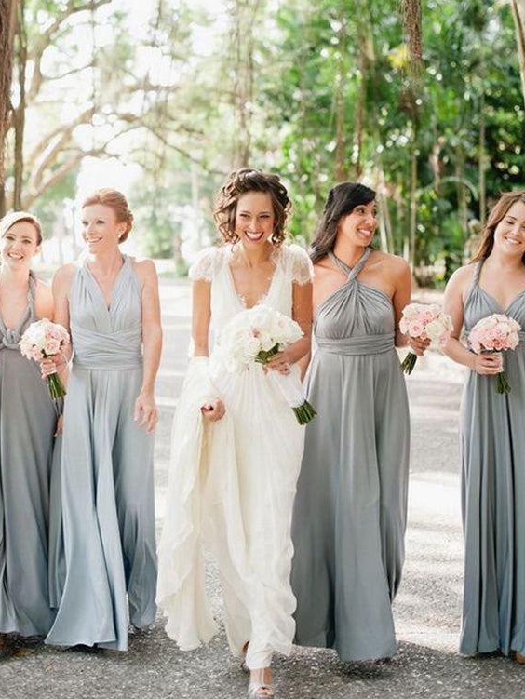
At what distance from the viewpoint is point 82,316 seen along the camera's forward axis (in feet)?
17.0

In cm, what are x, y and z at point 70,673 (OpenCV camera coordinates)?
(-82, 138, 479)

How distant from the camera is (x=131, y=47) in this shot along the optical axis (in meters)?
24.5

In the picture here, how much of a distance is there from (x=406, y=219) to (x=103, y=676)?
59.2 ft

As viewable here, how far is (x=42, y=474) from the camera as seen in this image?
5288 mm

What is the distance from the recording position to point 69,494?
512 centimetres

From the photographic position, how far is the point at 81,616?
5.04 m

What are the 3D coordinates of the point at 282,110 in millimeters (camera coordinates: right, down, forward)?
(419, -5009, 23529)

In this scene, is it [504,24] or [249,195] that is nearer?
[249,195]

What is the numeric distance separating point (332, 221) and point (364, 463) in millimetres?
1070

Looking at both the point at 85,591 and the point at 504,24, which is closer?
the point at 85,591

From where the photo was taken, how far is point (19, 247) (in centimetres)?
521

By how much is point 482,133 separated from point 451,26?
2107 mm

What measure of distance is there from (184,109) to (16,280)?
69.1ft

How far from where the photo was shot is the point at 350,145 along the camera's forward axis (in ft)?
68.8

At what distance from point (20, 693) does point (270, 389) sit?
1.60 metres

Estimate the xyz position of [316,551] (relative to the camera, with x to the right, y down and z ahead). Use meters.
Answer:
(0.23, 0.88, 4.93)

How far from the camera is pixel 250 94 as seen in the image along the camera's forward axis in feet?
39.1

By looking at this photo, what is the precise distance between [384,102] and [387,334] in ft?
53.8

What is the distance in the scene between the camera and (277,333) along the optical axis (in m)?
4.50

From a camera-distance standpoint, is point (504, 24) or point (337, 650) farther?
point (504, 24)
